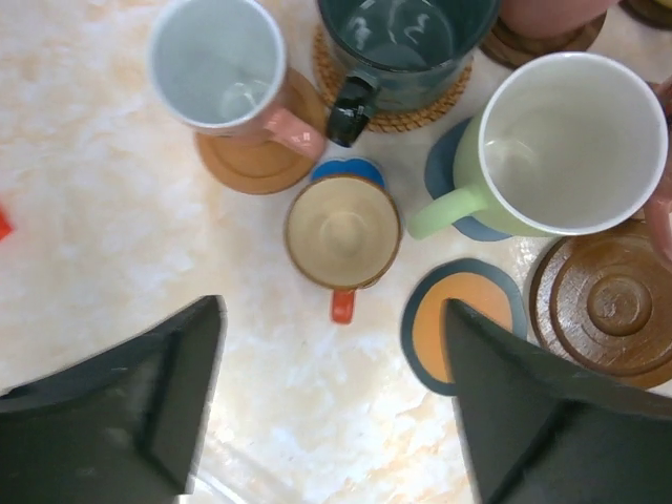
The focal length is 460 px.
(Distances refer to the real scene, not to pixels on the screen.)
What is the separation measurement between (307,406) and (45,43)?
0.318 meters

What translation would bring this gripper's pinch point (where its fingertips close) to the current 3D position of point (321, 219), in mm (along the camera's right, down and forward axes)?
(-6, -37, 103)

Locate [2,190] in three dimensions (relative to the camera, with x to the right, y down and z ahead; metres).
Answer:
(-0.241, -0.044, 0.320)

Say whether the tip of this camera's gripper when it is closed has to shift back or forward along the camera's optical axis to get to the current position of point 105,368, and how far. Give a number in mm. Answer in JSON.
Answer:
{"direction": "back", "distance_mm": 63}

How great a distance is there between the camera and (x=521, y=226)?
0.210 m

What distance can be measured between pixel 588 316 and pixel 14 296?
396 millimetres

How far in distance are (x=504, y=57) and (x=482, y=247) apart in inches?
4.94

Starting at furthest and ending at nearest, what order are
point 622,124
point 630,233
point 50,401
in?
1. point 630,233
2. point 622,124
3. point 50,401

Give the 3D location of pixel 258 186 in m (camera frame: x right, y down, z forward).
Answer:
(-0.052, -0.044, 0.307)

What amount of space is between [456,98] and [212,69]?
6.28 inches

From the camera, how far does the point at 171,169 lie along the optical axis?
314 mm

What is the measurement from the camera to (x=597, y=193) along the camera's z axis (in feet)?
0.751

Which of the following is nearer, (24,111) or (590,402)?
(590,402)

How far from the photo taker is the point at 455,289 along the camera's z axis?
30.4 centimetres

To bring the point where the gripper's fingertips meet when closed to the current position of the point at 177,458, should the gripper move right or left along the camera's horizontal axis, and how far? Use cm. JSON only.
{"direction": "left", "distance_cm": 3.6}

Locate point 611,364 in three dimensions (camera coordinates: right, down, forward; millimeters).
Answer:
(177, 73, 292)

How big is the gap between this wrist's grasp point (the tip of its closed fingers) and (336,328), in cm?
16.3

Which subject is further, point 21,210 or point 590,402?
point 21,210

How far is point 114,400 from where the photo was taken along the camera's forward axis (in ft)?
0.251

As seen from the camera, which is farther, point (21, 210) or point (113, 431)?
point (21, 210)

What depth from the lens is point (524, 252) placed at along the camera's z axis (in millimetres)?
303

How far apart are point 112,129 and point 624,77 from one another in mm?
308

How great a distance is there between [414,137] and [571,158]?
0.320ft

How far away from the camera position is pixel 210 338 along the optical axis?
13.5 centimetres

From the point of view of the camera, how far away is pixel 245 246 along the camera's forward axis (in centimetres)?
31.2

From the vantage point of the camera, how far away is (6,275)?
0.320m

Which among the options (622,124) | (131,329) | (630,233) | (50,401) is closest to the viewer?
(50,401)
